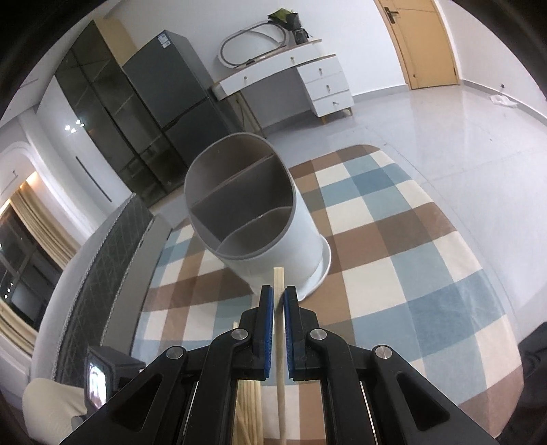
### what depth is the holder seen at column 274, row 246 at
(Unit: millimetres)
I'd say 177 mm.

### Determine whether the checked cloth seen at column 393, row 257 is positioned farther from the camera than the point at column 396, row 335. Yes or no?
Yes.

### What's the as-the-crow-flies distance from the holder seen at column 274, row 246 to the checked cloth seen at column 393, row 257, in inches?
My estimate is 5.9 in.

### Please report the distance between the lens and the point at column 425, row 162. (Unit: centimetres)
It's about 78.5 cm away.

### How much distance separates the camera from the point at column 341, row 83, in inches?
Looks like 50.0 in.

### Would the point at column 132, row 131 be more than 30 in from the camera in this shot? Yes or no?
Yes.

